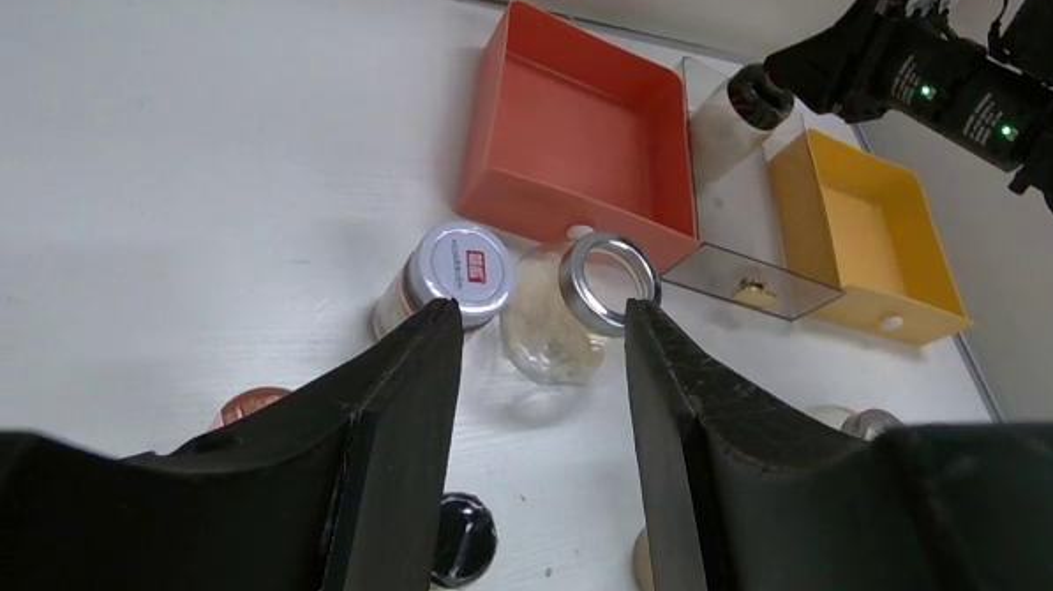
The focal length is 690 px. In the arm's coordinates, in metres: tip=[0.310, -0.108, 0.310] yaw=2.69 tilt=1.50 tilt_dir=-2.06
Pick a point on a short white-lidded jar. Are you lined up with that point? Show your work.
Short white-lidded jar: pixel (461, 261)
Spot straight below the gripper: (294, 548)
Gap right in the picture: about 0.046 m
Gap up in the picture: about 0.140 m
Picture right, in the arm's axes = (cos(yaw), sin(yaw)) = (cos(2.69), sin(2.69)) = (-0.900, 0.436)
Picture up, in the arm's axes = (-sin(yaw), cos(yaw)) = (-0.436, -0.900)
Move = gap right * picture right + gap up * picture up = 0.046 * (-0.900, 0.436) + 0.140 * (-0.436, -0.900) = (-0.102, -0.106) m
Goal = tip + move = (0.310, -0.108) + (-0.102, -0.106) = (0.208, -0.214) m
Distance to move = sqrt((-0.102)^2 + (-0.106)^2) = 0.147 m
Lined up (within 0.02 m)? 0.147 >= 0.02, so no
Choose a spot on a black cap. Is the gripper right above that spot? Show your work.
Black cap: pixel (468, 535)
Spot straight below the gripper: (294, 548)
Gap right in the picture: about 0.059 m
Gap up in the picture: about -0.006 m
Picture right, in the arm's axes = (cos(yaw), sin(yaw)) = (cos(2.69), sin(2.69)) = (-0.900, 0.436)
Picture up, in the arm's axes = (-sin(yaw), cos(yaw)) = (-0.436, -0.900)
Move = gap right * picture right + gap up * picture up = 0.059 * (-0.900, 0.436) + (-0.006) * (-0.436, -0.900) = (-0.050, 0.031) m
Goal = tip + move = (0.310, -0.108) + (-0.050, 0.031) = (0.260, -0.077) m
Distance to move = sqrt((-0.050)^2 + 0.031^2) = 0.059 m
Lined up (within 0.02 m)? 0.059 >= 0.02, so no
